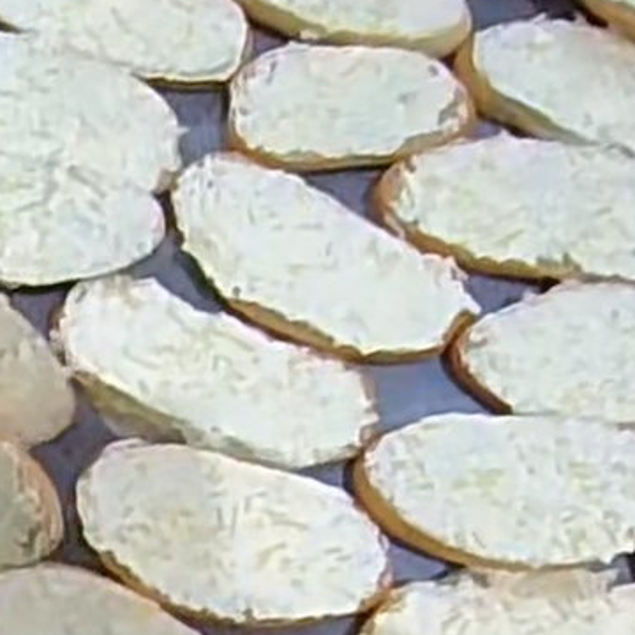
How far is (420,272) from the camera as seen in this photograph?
0.394 m

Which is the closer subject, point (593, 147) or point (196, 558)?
point (196, 558)

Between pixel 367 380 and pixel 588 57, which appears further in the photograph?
pixel 588 57

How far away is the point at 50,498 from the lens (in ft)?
1.136

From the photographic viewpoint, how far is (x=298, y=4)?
1.364 feet

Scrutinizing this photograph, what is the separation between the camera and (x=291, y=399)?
0.382 m

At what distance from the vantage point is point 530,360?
0.393 meters

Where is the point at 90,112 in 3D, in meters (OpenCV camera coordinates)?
(-0.072, -0.065, 0.402)

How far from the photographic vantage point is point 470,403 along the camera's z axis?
396 mm

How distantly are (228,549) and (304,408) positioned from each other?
1.88 inches

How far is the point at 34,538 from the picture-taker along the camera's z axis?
0.348 meters

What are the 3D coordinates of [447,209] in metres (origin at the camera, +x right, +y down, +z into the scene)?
(0.040, -0.034, 0.399)

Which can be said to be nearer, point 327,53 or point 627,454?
point 627,454

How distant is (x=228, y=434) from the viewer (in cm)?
37.6

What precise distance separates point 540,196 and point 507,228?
0.052ft

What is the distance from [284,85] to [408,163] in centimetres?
4.7

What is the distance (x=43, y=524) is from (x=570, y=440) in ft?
0.503

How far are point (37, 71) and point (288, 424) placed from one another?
0.138 meters

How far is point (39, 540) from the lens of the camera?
349 millimetres

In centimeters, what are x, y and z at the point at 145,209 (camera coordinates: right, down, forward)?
(-5.2, -3.3, 38.3)

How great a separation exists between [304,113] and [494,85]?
0.063 m
